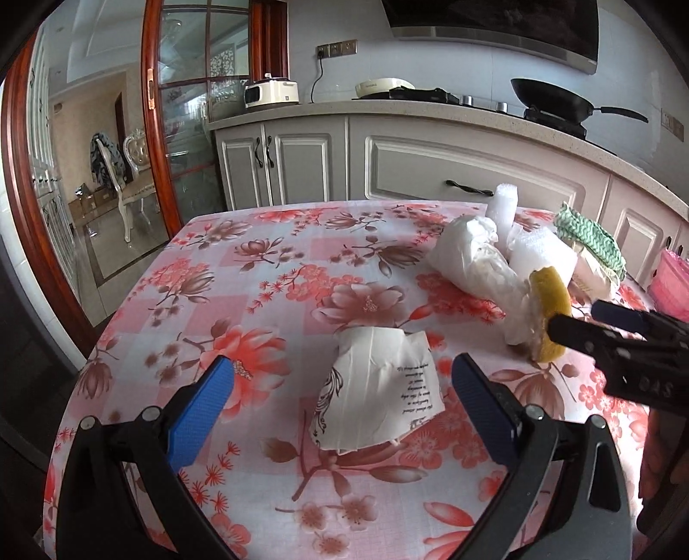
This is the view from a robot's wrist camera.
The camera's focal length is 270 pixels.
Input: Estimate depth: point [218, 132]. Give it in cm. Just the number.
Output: 101.1
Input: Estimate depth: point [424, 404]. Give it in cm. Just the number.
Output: 12.2
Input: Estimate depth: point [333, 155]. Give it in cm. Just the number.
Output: 77.4
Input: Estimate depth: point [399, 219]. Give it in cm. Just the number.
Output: 38.9
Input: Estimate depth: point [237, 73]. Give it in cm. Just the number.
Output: 111.8
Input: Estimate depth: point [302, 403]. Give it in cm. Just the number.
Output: 16.0
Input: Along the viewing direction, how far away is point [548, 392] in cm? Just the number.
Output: 14.6
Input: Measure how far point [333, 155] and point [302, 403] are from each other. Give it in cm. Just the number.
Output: 78.2
